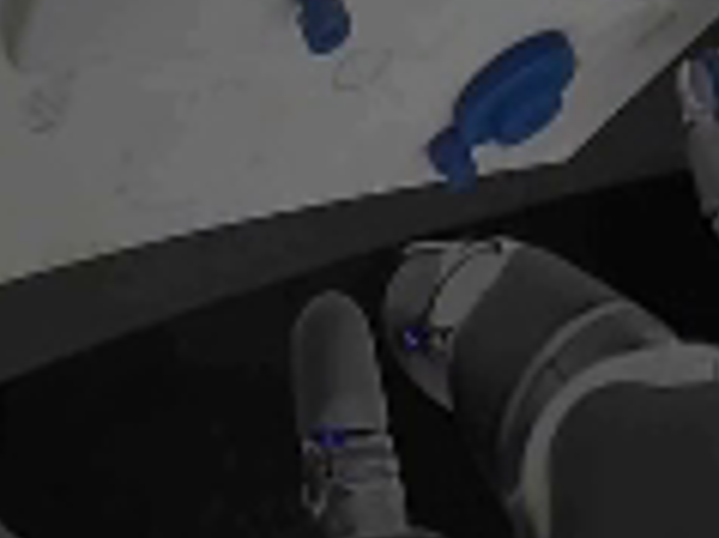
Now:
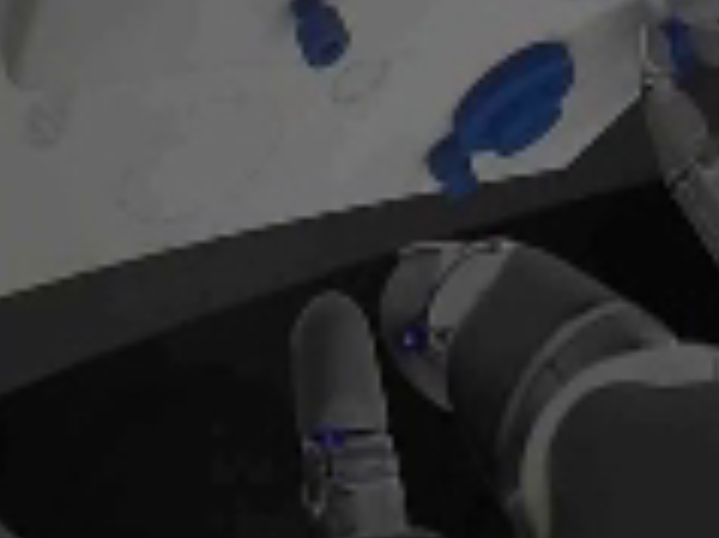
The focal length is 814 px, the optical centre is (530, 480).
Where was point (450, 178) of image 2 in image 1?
[451, 169]
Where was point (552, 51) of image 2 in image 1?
[554, 41]
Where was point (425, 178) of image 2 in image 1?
[426, 168]
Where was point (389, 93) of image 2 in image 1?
[391, 81]
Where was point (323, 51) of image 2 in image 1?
[325, 37]
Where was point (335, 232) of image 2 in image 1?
[336, 221]
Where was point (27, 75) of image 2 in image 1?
[27, 59]
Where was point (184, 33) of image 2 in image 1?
[185, 18]
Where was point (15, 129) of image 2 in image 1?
[15, 115]
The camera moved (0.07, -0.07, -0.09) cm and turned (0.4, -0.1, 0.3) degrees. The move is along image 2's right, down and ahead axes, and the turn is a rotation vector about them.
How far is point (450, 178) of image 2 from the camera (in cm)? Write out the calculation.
Match in image 1: (451, 169)
Lens distortion: too large to triangulate
Estimated depth ≈ 36.4 cm
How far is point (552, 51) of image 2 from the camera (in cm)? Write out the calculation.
Match in image 1: (554, 41)
Lens distortion: too large to triangulate
Estimated depth ≈ 33.2 cm
